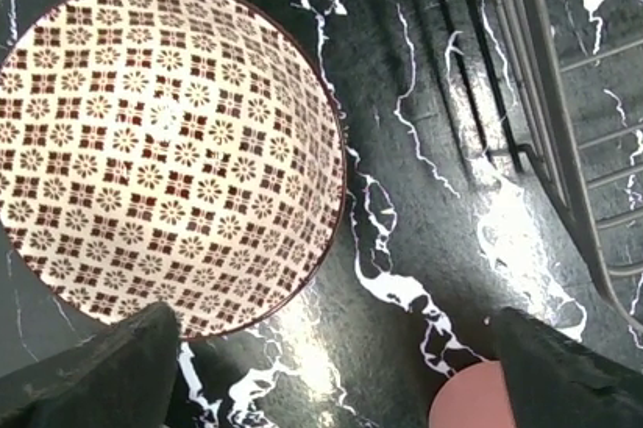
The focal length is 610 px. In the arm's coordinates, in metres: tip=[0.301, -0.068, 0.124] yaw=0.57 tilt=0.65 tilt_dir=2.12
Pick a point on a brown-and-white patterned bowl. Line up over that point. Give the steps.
Brown-and-white patterned bowl: pixel (166, 155)
Spot straight below the gripper: (338, 224)
Gap right in the image ≈ -0.068 m
Gap up in the image ≈ 0.029 m
Image right, in the arm's axes = (cos(yaw), sin(yaw)) = (cos(0.57), sin(0.57)) = (0.842, 0.540)
Image up, in the arm's axes = (-sin(yaw), cos(yaw)) = (-0.540, 0.842)
Move = gap right × image right + gap up × image up = -0.068 × (0.842, 0.540) + 0.029 × (-0.540, 0.842) = (-0.073, -0.012) m
Target = tip + move = (0.301, -0.068) + (-0.073, -0.012) = (0.228, -0.080) m
Length of the move = √((-0.073)² + (-0.012)²) = 0.074 m
Lined up before the move (within 0.02 m)? 0.074 ≥ 0.02, so no
